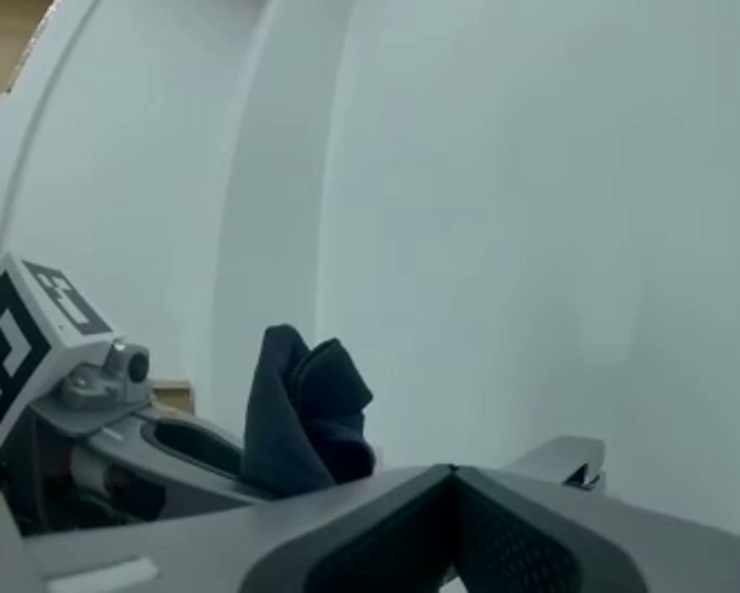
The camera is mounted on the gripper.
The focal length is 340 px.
Between the spot at [475, 39] and the spot at [721, 128], the one that comes first in depth is the spot at [721, 128].
From the camera, the spot at [433, 239] is more distant than the spot at [716, 310] by 27cm.
Of the spot at [455, 253] and the spot at [259, 460], the camera is closer to the spot at [259, 460].
The camera is separated from the spot at [738, 406] by 14cm.
Straight-line distance, the spot at [433, 239] to the spot at [716, 310]: 33cm.
The straight-line distance between the spot at [455, 253] and the spot at [475, 39] is 34cm.
